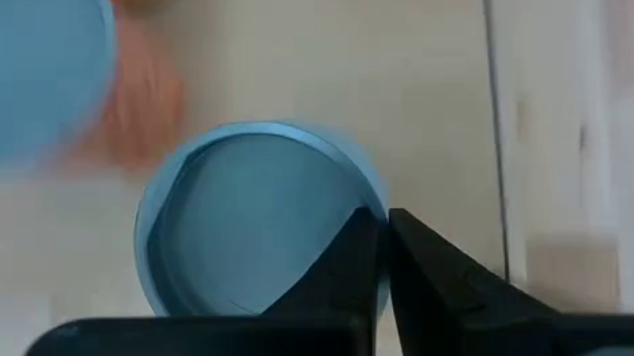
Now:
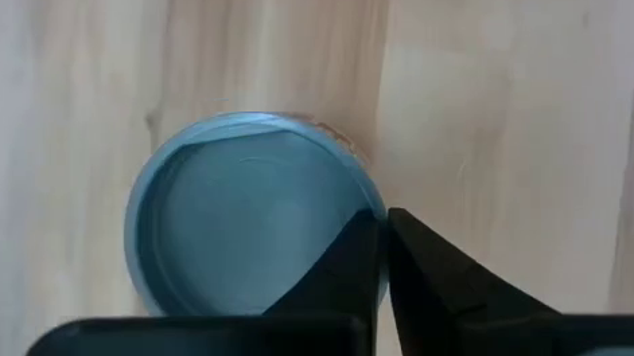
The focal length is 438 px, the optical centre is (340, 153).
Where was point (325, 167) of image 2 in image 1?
moved
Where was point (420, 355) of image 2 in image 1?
on the gripper
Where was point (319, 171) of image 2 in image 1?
moved
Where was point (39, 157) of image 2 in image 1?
out of view
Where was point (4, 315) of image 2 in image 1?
out of view
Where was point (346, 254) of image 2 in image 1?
on the gripper
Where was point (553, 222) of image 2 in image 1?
out of view
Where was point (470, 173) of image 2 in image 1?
out of view
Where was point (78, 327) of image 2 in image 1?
on the gripper
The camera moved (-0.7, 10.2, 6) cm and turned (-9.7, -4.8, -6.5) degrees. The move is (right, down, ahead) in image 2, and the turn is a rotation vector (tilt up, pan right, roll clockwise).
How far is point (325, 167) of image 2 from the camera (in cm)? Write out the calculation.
Same point in image 1: it moved, so can't triangulate
Depth ≈ 11.1 cm
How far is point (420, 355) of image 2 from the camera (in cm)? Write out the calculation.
Same point in image 1: it moves with the camera, so can't triangulate
Depth ≈ 7.6 cm
